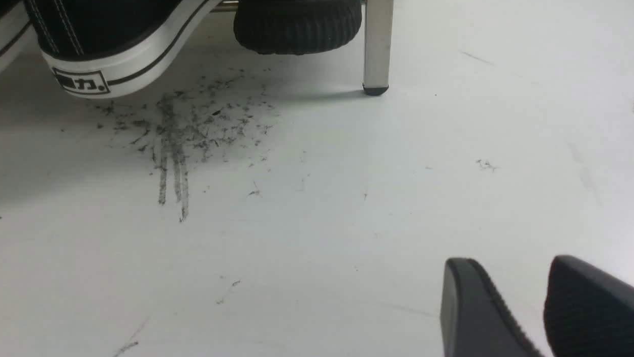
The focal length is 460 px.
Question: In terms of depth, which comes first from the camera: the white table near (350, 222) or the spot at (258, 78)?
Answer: white table near (350, 222)

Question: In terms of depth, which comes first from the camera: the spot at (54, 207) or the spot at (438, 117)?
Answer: spot at (54, 207)

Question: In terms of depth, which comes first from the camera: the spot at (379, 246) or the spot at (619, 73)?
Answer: spot at (379, 246)

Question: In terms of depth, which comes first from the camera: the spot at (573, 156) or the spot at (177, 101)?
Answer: spot at (573, 156)

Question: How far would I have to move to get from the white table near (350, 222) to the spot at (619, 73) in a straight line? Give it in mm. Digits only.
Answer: 302

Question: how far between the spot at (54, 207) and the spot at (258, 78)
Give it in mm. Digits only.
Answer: 195

